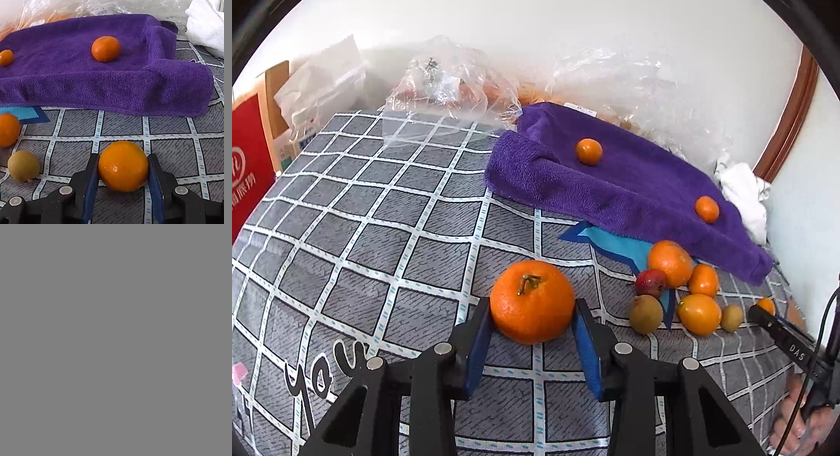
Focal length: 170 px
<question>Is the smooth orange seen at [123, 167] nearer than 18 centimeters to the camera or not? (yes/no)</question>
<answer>Yes.</answer>
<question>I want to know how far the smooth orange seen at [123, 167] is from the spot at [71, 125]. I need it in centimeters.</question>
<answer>8.2</answer>
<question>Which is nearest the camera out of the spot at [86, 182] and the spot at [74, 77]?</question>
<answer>spot at [86, 182]</answer>
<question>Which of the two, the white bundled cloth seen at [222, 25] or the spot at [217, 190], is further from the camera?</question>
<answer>white bundled cloth seen at [222, 25]</answer>
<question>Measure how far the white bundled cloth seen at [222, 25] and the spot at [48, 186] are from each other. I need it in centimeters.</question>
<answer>28.5</answer>
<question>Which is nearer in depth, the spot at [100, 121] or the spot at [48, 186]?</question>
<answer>spot at [48, 186]</answer>
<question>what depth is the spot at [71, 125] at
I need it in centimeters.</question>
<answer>16.2</answer>
